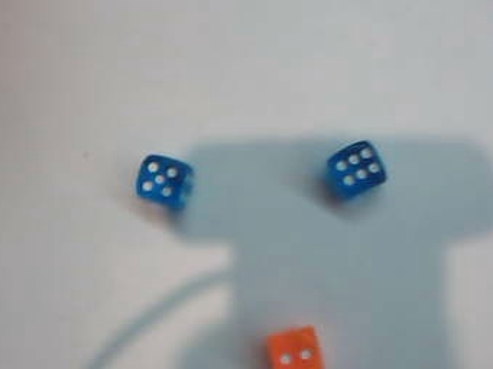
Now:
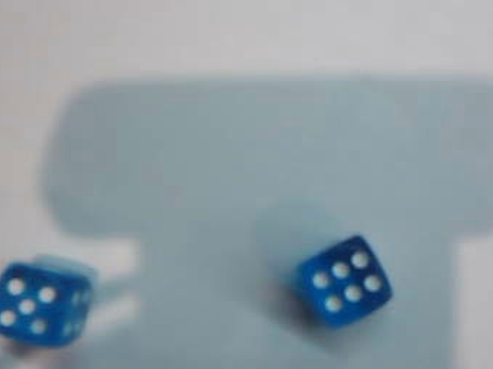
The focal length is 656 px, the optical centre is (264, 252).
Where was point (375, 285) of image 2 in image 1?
[375, 169]
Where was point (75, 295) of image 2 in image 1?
[187, 177]
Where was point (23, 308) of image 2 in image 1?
[157, 180]
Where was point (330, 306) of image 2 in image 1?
[346, 181]
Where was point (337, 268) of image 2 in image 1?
[351, 158]
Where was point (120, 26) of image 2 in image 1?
[216, 11]
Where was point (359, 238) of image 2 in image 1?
[365, 141]
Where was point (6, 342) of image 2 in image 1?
[143, 208]
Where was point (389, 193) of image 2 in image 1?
[387, 118]
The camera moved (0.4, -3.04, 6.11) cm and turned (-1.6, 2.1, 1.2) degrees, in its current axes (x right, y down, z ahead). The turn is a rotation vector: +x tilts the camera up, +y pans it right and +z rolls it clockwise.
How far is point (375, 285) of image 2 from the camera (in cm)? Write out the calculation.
Match in image 1: (375, 169)
Lens distortion: small
Corrected for the turn = (375, 169) rotated by (1.6, -2.1, -1.2) degrees = (349, 149)
Shift in y = 149 - 285 = -136 px
Pixels from centre = 149 - 252 = -103 px
Depth = (focal length * move down - pixels from centre * move ahead) / shift = (656 * (-3.04) - (-103) * 6.11) / (-136) = (-1994.24 - (-629.33)) / (-136) = -1364.91 / (-136) = 10.0 cm
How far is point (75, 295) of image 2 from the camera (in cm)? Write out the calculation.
Match in image 1: (187, 177)
Lens distortion: small
Corrected for the turn = (187, 177) rotated by (1.6, -2.1, -1.2) degrees = (160, 160)
Shift in y = 160 - 295 = -135 px
Pixels from centre = 160 - 252 = -92 px
Depth = (focal length * move down - pixels from centre * move ahead) / shift = (656 * (-3.04) - (-92) * 6.11) / (-135) = (-1994.24 - (-562.12)) / (-135) = -1432.12 / (-135) = 10.6 cm
